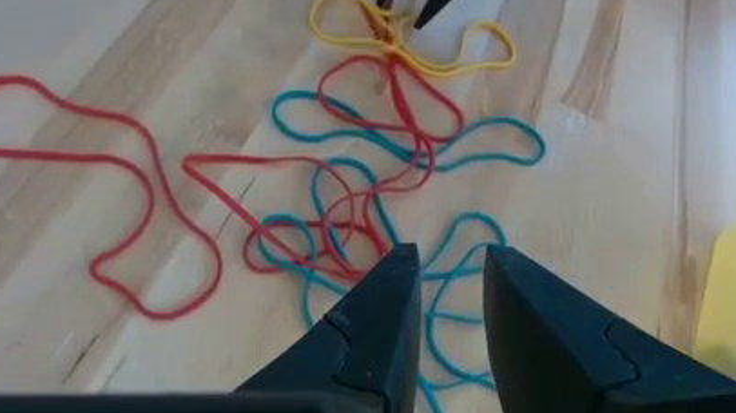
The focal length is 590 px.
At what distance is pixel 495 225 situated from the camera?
291mm

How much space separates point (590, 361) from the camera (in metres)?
0.07

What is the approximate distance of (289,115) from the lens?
28.7cm

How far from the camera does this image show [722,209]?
0.34 meters

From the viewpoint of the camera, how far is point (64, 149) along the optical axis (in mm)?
247

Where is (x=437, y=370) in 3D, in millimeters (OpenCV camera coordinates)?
(29, 68, 248)

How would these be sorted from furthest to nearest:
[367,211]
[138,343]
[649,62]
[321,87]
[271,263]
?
[649,62] → [321,87] → [367,211] → [271,263] → [138,343]

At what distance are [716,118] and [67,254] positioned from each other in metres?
0.39

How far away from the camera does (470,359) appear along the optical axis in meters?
0.26

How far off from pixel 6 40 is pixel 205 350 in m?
0.16

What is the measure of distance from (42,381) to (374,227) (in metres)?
0.14

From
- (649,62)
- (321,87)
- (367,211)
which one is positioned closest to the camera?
(367,211)

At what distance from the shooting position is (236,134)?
27.3 cm

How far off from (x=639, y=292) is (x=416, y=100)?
0.15m

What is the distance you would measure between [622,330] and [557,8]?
1.207 feet

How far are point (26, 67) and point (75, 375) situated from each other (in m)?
0.14

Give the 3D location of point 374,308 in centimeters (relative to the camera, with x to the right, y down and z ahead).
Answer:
(0.1, 1.3, 7.8)

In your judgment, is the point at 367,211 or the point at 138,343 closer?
the point at 138,343

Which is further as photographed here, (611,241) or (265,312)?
(611,241)

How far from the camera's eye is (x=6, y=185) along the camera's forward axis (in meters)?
0.23

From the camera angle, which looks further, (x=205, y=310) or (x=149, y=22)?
(x=149, y=22)

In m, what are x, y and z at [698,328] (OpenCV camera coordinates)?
(0.170, 0.063, 0.296)

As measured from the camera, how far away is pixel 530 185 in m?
0.31
